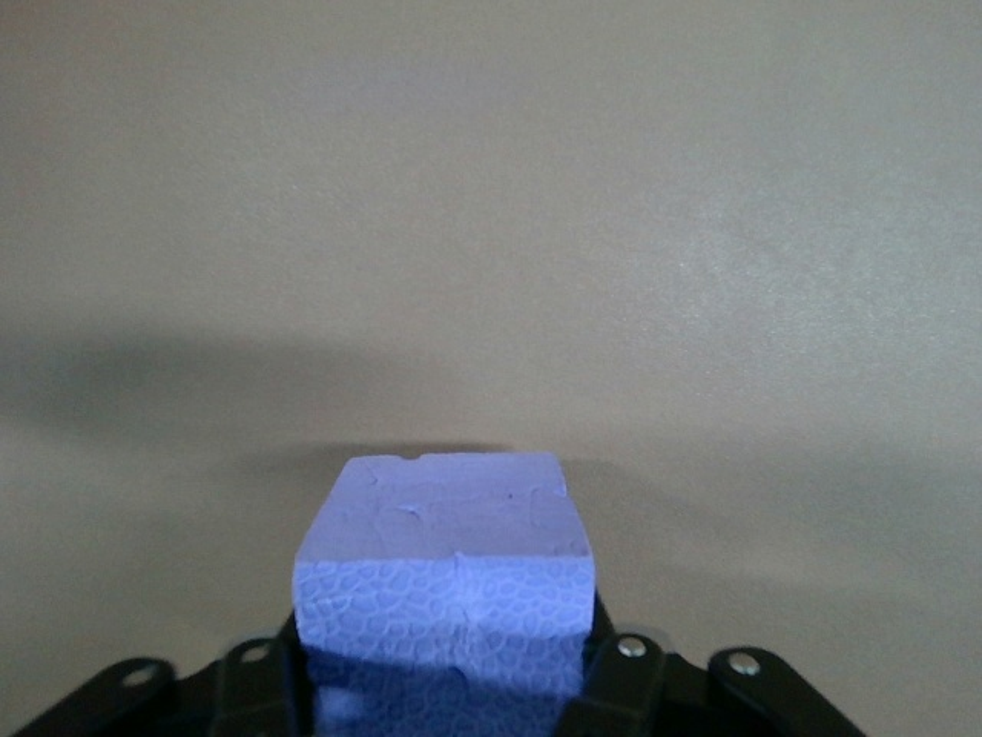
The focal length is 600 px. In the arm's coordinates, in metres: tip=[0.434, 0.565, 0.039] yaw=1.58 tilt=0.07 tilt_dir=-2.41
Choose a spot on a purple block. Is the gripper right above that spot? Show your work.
Purple block: at (445, 575)
Going straight down, the gripper lands at: (455, 587)
Error right in the image ≈ 0.003 m
Error up in the image ≈ 0.025 m
Image right, in the arm's axes = (cos(yaw), sin(yaw)) = (cos(1.58), sin(1.58)) = (-0.009, 1.000)
Image up, in the arm's axes = (-sin(yaw), cos(yaw)) = (-1.000, -0.009)
Move = error right × image right + error up × image up = 0.003 × (-0.009, 1.000) + 0.025 × (-1.000, -0.009) = (-0.025, 0.003) m
New position = tip + move = (0.434, 0.565) + (-0.025, 0.003) = (0.409, 0.568) m
Length of the move = √((-0.025)² + 0.003²) = 0.025 m
Lined up (within 0.02 m)? 0.025 ≥ 0.02, so no
